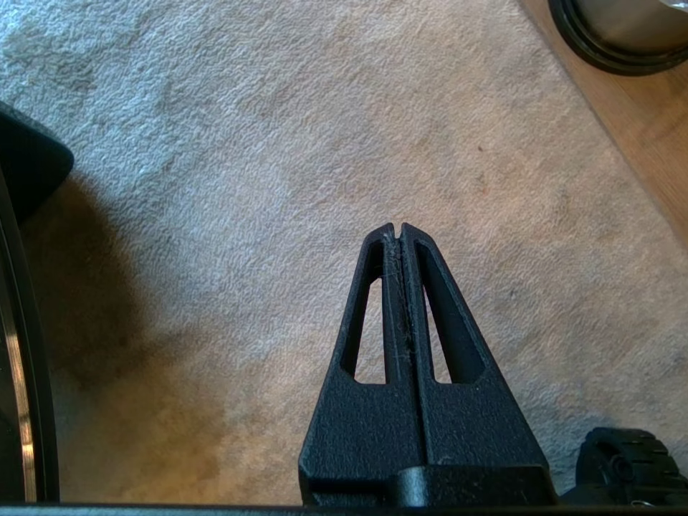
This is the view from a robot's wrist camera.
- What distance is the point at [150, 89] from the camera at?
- Looking through the camera, the point at [150, 89] is about 601 millimetres away.
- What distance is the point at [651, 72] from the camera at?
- Looking through the camera, the point at [651, 72] is about 582 millimetres away.
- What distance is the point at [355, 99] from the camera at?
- Looking through the camera, the point at [355, 99] is about 596 millimetres away.
